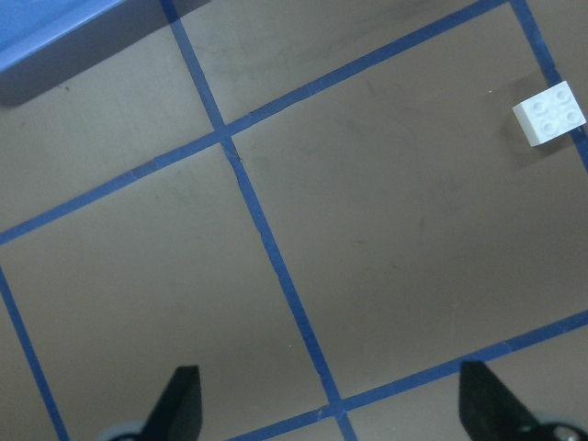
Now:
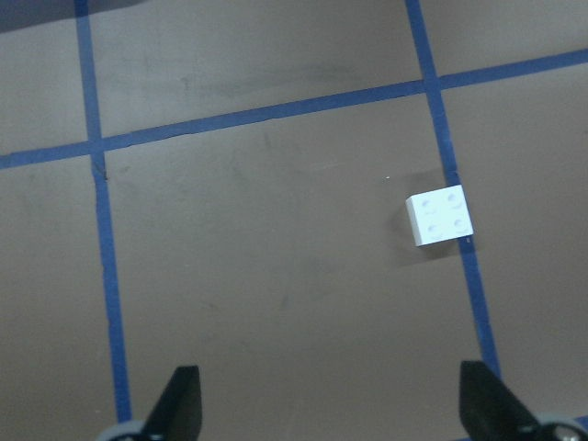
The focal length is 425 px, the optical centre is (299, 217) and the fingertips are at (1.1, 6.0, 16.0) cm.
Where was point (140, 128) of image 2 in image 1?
[255, 107]
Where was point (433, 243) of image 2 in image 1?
[550, 140]
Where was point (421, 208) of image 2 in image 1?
[532, 111]
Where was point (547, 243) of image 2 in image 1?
out of view
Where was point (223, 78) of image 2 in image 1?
[315, 42]
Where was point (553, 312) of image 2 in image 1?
out of view
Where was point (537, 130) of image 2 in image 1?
out of view
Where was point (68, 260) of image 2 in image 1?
[229, 234]
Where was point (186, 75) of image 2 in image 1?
[281, 49]
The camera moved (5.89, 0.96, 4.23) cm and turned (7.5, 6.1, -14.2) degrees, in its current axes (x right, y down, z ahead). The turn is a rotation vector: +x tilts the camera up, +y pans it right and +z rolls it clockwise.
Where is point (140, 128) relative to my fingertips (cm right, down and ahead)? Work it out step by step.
In image 1: (255, 107)
Lens distortion: small
Corrected for the turn = (255, 107) rotated by (-7.5, -6.1, 14.2) degrees = (232, 150)
Shift in x = 232 - 140 = 92 px
Pixels from centre = 232 - 299 = -67 px
Depth = (focal length × move right - pixels from centre × move ahead) / shift = (425 × 5.89 - (-67) × 4.23) / 92 = (2503.25 - (-283.41)) / 92 = 2786.66 / 92 = 30.3 cm
Right of the camera = (x - centre x) × depth / focal length = (140 - 299) × 30.3 / 425 = -11.3 cm
Down from the camera = (y - centre y) × depth / focal length = (128 - 217) × 30.3 / 425 = -6.3 cm
From the fingertips = (right, down, depth) - fingertips = (-11.3, -6.3, 30.3) - (1.1, 6.0, 16.0) = (-12.4, -12.3, 14.3) cm
Between the fingers? no
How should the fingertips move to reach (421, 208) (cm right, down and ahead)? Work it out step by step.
In image 1: (532, 111)
Lens distortion: small
Corrected for the turn = (532, 111) rotated by (-7.5, -6.1, 14.2) degrees = (484, 222)
Shift in x = 484 - 421 = 63 px
Pixels from centre = 484 - 299 = 185 px
Depth = (focal length × move right - pixels from centre × move ahead) / shift = (425 × 5.89 - 185 × 4.23) / 63 = (2503.25 - 782.55) / 63 = 1720.7 / 63 = 27.3 cm
Right of the camera = (x - centre x) × depth / focal length = (421 - 299) × 27.3 / 425 = 7.8 cm
Down from the camera = (y - centre y) × depth / focal length = (208 - 217) × 27.3 / 425 = -0.6 cm
From the fingertips = (right, down, depth) - fingertips = (7.8, -0.6, 27.3) - (1.1, 6.0, 16.0) = (6.7, -6.6, 11.3) cm
Between the fingers? no
